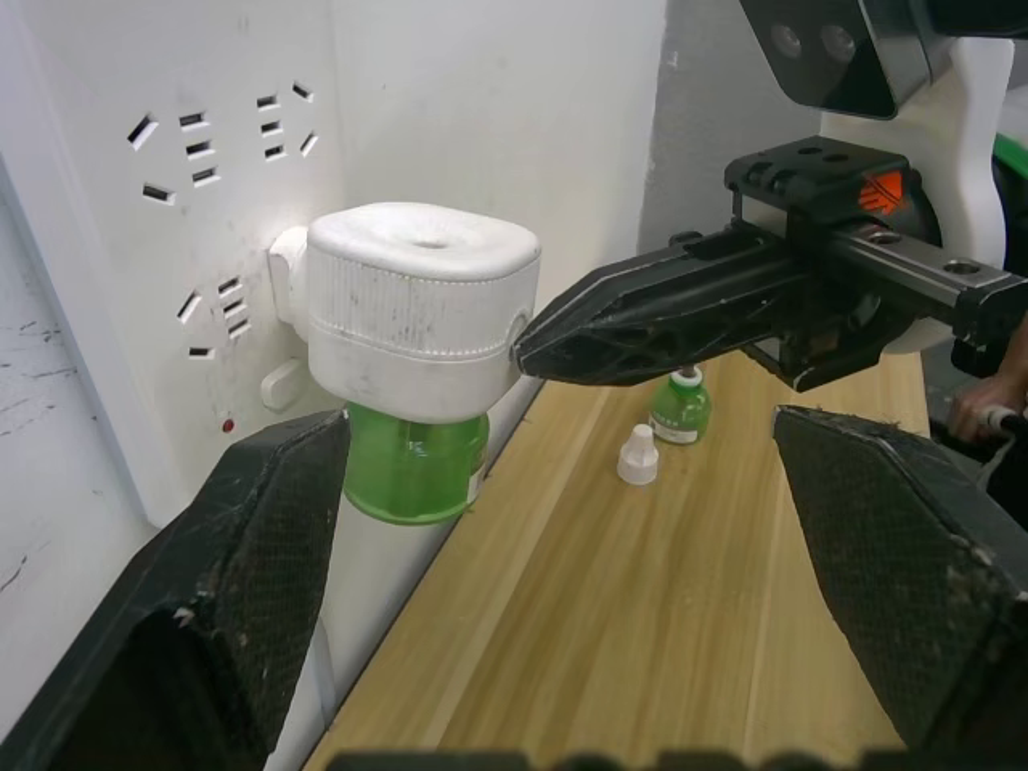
The estimated width of the white cap is 2.8 cm.
At full length, the white cap measures close to 4.2 cm.
Straight-line distance, the white cap to the small green bottle: 5.9 cm.
